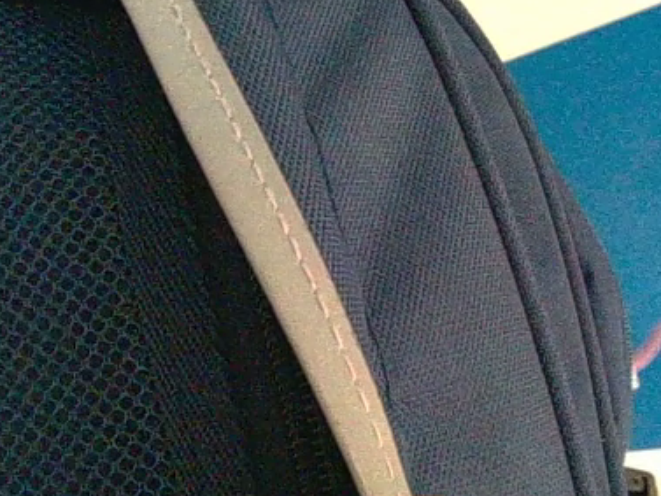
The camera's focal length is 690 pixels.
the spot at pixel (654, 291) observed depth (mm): 615
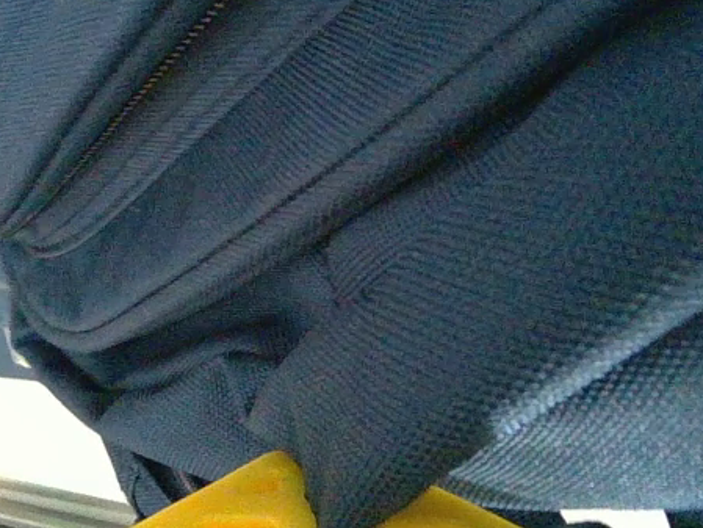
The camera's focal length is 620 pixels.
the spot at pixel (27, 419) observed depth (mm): 412
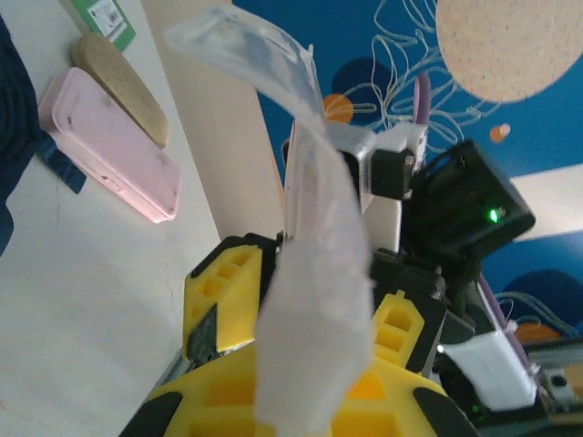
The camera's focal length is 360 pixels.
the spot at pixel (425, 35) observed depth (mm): 580
